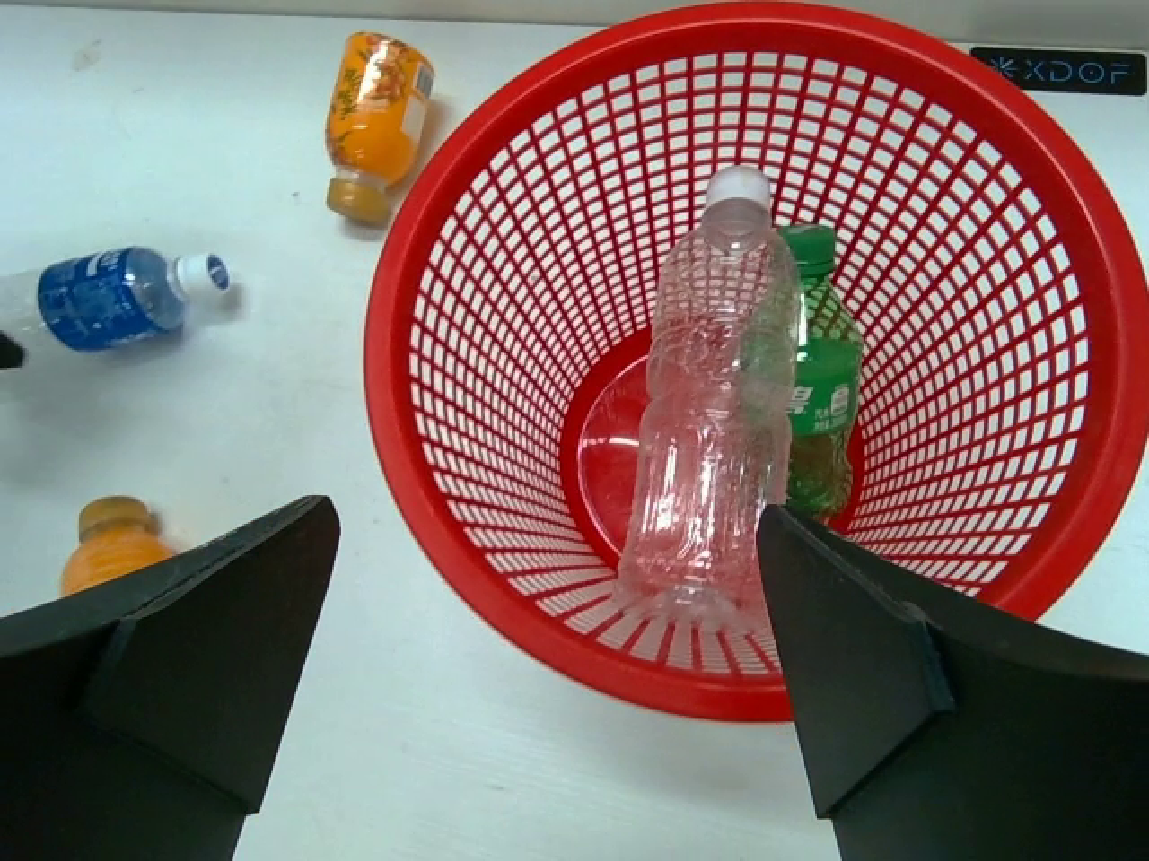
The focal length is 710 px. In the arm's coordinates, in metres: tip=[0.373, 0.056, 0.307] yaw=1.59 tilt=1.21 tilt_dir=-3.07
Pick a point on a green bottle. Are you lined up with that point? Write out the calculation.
Green bottle: pixel (823, 404)
Where the gripper would land if it went straight down: (609, 586)
Error right in the picture ≈ 0.098 m
Error up in the picture ≈ 0.091 m
Picture right, in the arm's axes = (cos(yaw), sin(yaw)) = (cos(1.59), sin(1.59)) = (-0.019, 1.000)
Picture up, in the arm's axes = (-sin(yaw), cos(yaw)) = (-1.000, -0.019)
Move = error right * picture right + error up * picture up = 0.098 * (-0.019, 1.000) + 0.091 * (-1.000, -0.019) = (-0.093, 0.096) m
Goal = tip + move = (0.373, 0.056) + (-0.093, 0.096) = (0.280, 0.152) m
Length of the move = sqrt((-0.093)^2 + 0.096^2) = 0.134 m
Lined up (within 0.02 m)? 0.134 >= 0.02, so no
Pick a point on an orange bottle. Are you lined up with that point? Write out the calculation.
Orange bottle: pixel (381, 97)
Where the gripper would land if it went straight down: (609, 586)
Error right in the picture ≈ -0.162 m
Error up in the picture ≈ 0.340 m
Picture right, in the arm's axes = (cos(yaw), sin(yaw)) = (cos(1.59), sin(1.59)) = (-0.019, 1.000)
Picture up, in the arm's axes = (-sin(yaw), cos(yaw)) = (-1.000, -0.019)
Move = error right * picture right + error up * picture up = -0.162 * (-0.019, 1.000) + 0.340 * (-1.000, -0.019) = (-0.337, -0.168) m
Goal = tip + move = (0.373, 0.056) + (-0.337, -0.168) = (0.036, -0.112) m
Length of the move = sqrt((-0.337)^2 + (-0.168)^2) = 0.377 m
Lined up (within 0.02 m)? 0.377 >= 0.02, so no
